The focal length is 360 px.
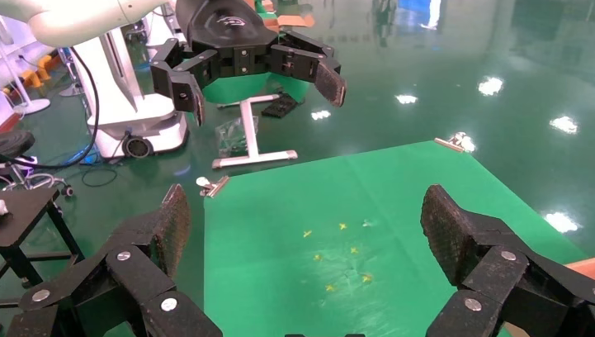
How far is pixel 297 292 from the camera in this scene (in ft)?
1.77

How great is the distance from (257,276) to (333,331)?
147 mm

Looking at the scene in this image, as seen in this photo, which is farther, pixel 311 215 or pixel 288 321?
pixel 311 215

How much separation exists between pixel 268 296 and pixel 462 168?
20.45 inches

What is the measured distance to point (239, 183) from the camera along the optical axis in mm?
786

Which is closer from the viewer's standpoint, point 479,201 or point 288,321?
point 288,321

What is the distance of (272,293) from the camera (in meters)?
0.54

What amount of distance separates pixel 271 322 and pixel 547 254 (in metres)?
0.45

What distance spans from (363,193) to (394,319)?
0.29 metres

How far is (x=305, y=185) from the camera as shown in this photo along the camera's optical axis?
770mm

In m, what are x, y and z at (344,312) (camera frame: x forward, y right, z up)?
(0.508, 0.066, -0.203)

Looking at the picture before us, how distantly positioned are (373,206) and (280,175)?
21.9 centimetres

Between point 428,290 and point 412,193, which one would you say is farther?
point 412,193

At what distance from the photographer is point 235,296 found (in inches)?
21.17

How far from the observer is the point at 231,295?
0.54m

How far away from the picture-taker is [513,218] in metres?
0.66

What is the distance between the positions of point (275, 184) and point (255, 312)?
1.041ft

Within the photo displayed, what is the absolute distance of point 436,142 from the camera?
901mm

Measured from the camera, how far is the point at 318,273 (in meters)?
0.57

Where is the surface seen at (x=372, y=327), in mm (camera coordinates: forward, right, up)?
(487, 101, -215)

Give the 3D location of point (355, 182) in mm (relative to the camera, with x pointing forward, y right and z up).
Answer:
(776, 122, -29)
